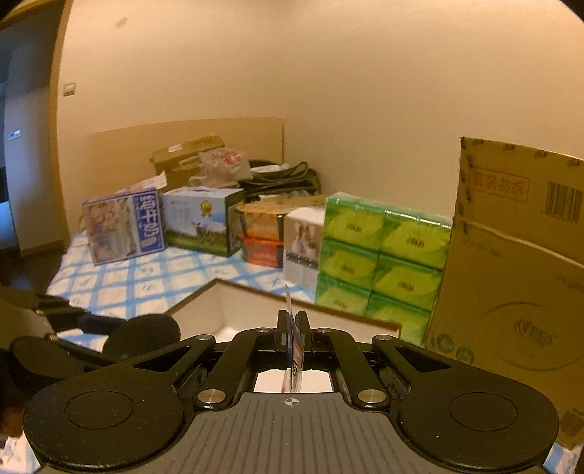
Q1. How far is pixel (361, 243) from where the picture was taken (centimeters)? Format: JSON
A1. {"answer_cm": 52.5}

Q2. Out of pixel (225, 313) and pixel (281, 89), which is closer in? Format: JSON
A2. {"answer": "pixel (225, 313)"}

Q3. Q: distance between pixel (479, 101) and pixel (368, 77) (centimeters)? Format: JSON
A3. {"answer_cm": 57.9}

